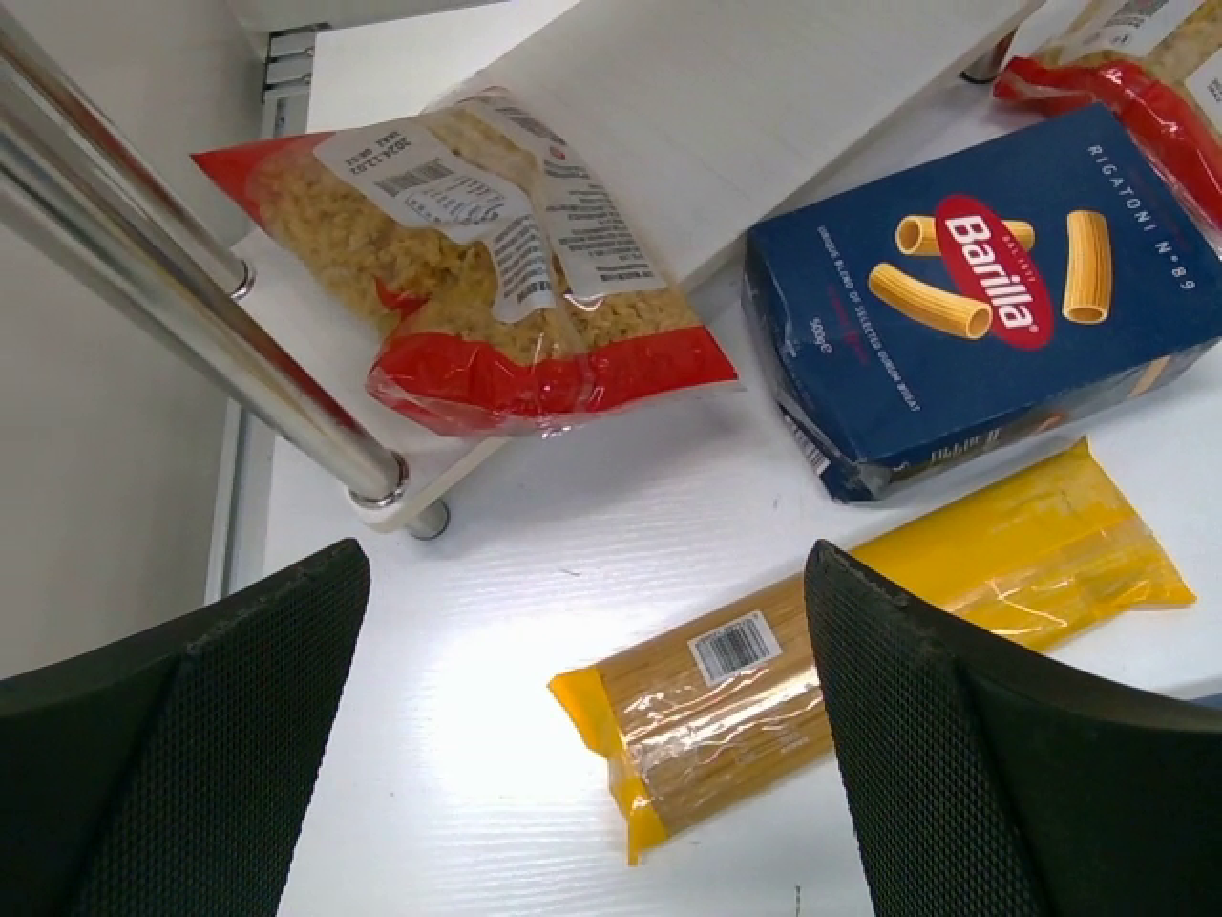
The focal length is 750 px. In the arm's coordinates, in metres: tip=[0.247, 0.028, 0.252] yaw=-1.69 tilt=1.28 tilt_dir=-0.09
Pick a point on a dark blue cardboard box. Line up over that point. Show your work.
Dark blue cardboard box: at (974, 300)
Going straight down, the gripper lands at: (650, 683)
Gap right in the image ≈ 0.159 m
Gap up in the image ≈ 0.168 m
Image right, in the arm's axes = (cos(yaw), sin(yaw)) = (cos(-1.69), sin(-1.69)) = (-0.119, -0.993)
Image up, in the arm's axes = (-sin(yaw), cos(yaw)) = (0.993, -0.119)
Move = gap right · image right + gap up · image up = 0.159 · (-0.119, -0.993) + 0.168 · (0.993, -0.119) = (0.148, -0.178) m
Target = tip + move = (0.247, 0.028) + (0.148, -0.178) = (0.395, -0.150) m
Distance to move = √(0.148² + (-0.178)²) = 0.231 m
Lined up to begin with (within 0.02 m)? 0.231 ≥ 0.02, so no
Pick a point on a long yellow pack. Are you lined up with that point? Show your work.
Long yellow pack: at (701, 715)
Going straight down, the gripper lands at: (650, 683)
Gap right in the image ≈ 0.024 m
Gap up in the image ≈ -0.014 m
Image right, in the arm's axes = (cos(yaw), sin(yaw)) = (cos(-1.69), sin(-1.69)) = (-0.119, -0.993)
Image up, in the arm's axes = (-sin(yaw), cos(yaw)) = (0.993, -0.119)
Move = gap right · image right + gap up · image up = 0.024 · (-0.119, -0.993) + (-0.014) · (0.993, -0.119) = (-0.017, -0.022) m
Target = tip + move = (0.247, 0.028) + (-0.017, -0.022) = (0.230, 0.006) m
Distance to move = √((-0.017)² + (-0.022)²) = 0.028 m
Lined up (within 0.02 m)? 0.028 ≥ 0.02, so no
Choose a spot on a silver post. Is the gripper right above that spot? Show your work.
Silver post: at (65, 209)
Going straight down, the gripper lands at: (650, 683)
Gap right in the image ≈ -0.119 m
Gap up in the image ≈ 0.078 m
Image right, in the arm's axes = (cos(yaw), sin(yaw)) = (cos(-1.69), sin(-1.69)) = (-0.119, -0.993)
Image up, in the arm's axes = (-sin(yaw), cos(yaw)) = (0.993, -0.119)
Move = gap right · image right + gap up · image up = -0.119 · (-0.119, -0.993) + 0.078 · (0.993, -0.119) = (0.092, 0.109) m
Target = tip + move = (0.247, 0.028) + (0.092, 0.109) = (0.339, 0.137) m
Distance to move = √(0.092² + 0.109²) = 0.143 m
Lined up (within 0.02 m)? 0.143 ≥ 0.02, so no
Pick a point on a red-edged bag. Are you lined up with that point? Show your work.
Red-edged bag: at (455, 224)
Going straight down, the gripper lands at: (650, 683)
Gap right in the image ≈ -0.069 m
Gap up in the image ≈ 0.168 m
Image right, in the arm's axes = (cos(yaw), sin(yaw)) = (cos(-1.69), sin(-1.69)) = (-0.119, -0.993)
Image up, in the arm's axes = (-sin(yaw), cos(yaw)) = (0.993, -0.119)
Move = gap right · image right + gap up · image up = -0.069 · (-0.119, -0.993) + 0.168 · (0.993, -0.119) = (0.175, 0.049) m
Target = tip + move = (0.247, 0.028) + (0.175, 0.049) = (0.422, 0.077) m
Distance to move = √(0.175² + 0.049²) = 0.182 m
Lined up (within 0.02 m)? 0.182 ≥ 0.02, so no
